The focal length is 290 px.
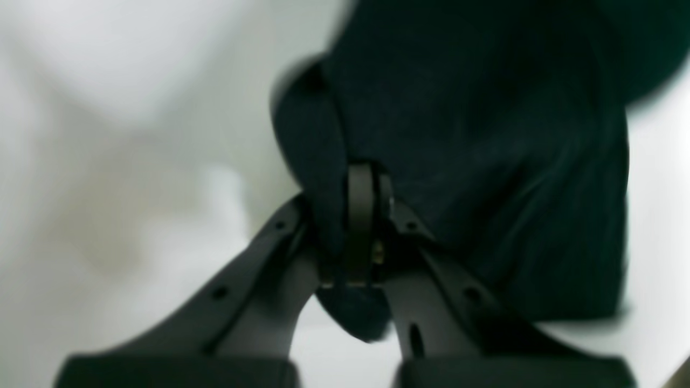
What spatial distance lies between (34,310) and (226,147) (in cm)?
14.5

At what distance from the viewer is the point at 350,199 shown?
3.75 inches

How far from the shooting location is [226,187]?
0.625 ft

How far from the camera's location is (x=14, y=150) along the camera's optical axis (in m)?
0.166

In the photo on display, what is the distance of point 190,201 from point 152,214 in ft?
0.076

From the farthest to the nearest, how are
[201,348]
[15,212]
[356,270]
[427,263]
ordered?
[15,212], [356,270], [427,263], [201,348]

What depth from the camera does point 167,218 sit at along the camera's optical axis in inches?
7.22

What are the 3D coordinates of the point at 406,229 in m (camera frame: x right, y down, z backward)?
(0.016, 0.010, -0.087)

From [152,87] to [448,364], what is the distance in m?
0.217

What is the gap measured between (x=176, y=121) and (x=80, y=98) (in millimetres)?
54

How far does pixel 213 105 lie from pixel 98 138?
6.9cm

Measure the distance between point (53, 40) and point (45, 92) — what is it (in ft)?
0.101

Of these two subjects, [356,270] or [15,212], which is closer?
[356,270]

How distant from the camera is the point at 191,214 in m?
0.186

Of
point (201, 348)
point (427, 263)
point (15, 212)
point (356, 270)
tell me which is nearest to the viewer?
point (201, 348)

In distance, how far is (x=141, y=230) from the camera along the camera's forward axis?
0.591ft

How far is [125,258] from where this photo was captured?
0.584ft

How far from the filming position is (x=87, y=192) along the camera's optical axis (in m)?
0.174

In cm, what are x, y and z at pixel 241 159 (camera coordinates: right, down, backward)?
(-7.2, -2.5, -19.3)

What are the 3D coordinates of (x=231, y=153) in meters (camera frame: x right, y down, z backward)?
(-0.078, -0.028, -0.192)

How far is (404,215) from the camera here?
9.4cm

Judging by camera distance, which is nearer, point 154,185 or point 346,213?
point 346,213

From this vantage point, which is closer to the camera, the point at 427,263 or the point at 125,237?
the point at 427,263
